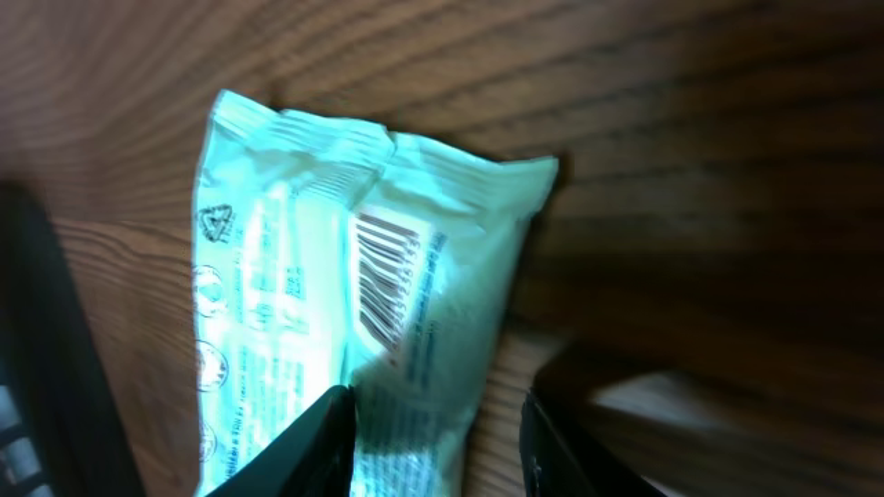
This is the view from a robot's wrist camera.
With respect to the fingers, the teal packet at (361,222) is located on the left.
